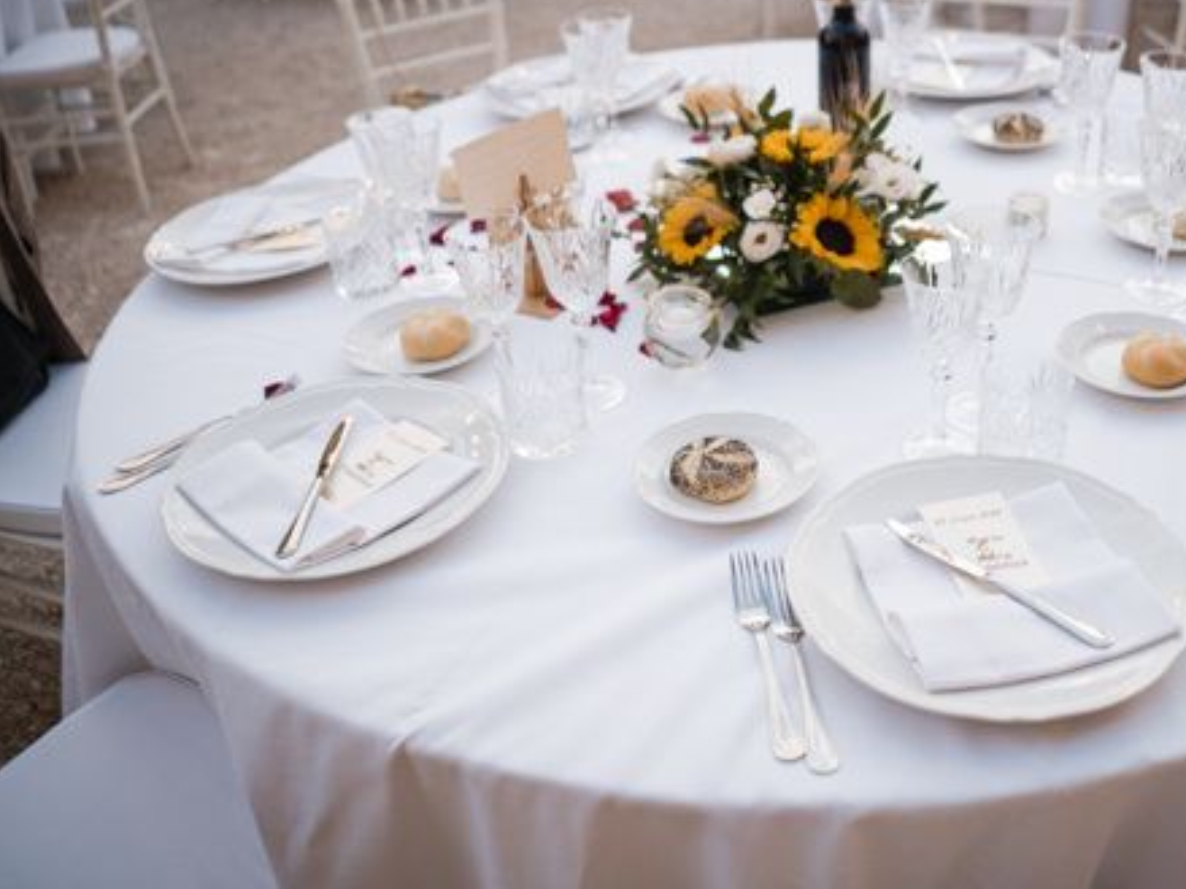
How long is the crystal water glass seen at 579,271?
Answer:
Around 0.20 m.
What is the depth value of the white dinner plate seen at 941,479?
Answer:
Around 1.37 m.
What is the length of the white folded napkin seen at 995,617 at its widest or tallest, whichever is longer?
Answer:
Around 0.21 m.
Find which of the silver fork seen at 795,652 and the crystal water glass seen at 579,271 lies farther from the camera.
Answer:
The crystal water glass.
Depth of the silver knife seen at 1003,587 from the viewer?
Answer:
Around 1.25 m.
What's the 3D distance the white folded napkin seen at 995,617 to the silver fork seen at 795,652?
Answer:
Around 0.15 m.
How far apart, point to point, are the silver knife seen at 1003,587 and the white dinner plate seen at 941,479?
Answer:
Around 0.14 m.
